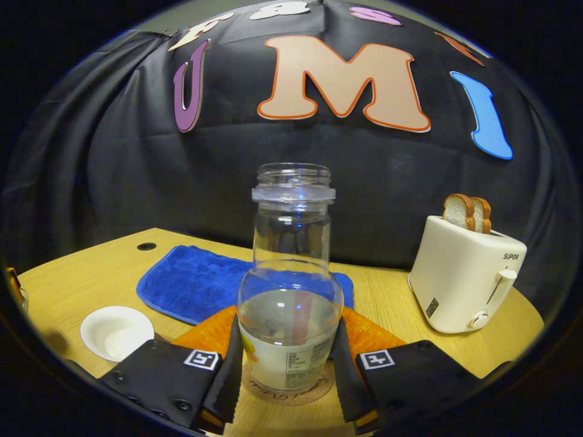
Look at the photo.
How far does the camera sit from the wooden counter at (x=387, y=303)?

around 269 mm

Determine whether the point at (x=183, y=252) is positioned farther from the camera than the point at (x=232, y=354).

yes

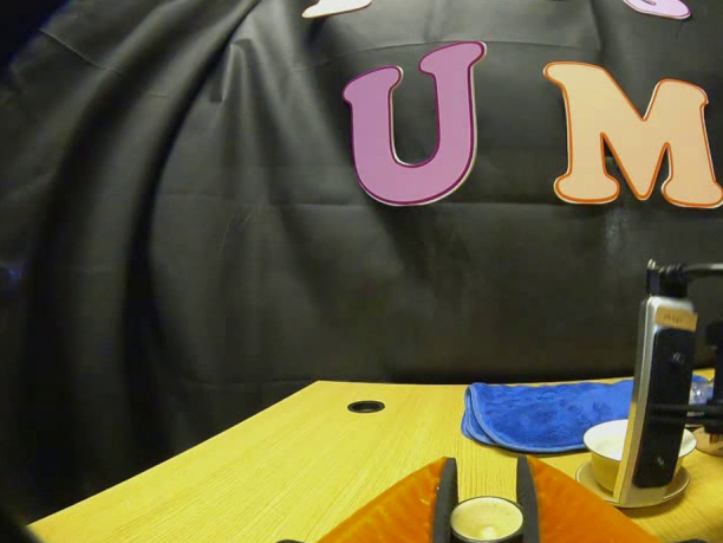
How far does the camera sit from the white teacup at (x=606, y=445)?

around 186 mm

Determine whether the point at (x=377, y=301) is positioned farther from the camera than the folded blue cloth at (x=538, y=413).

yes

